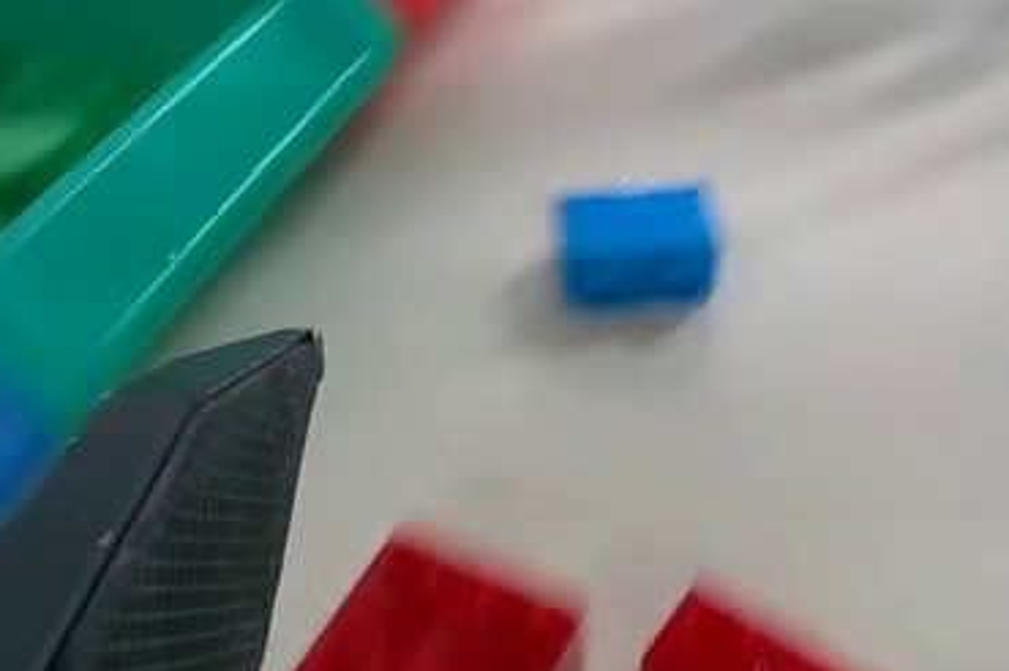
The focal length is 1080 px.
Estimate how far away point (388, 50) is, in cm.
25.2
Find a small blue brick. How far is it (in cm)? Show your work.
Pixel: (639, 246)
Edge pixels: (561, 251), (716, 240)
Span in the image = √((716 − 561)² + (251 − 240)²) = 155 px
Actual span ≈ 3.2 cm
Distance from the camera = focal length × actual span ÷ span in the image = 1080 × 3.2 ÷ 155 = 22.3 cm
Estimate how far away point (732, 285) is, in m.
0.235
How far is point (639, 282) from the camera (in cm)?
22.8
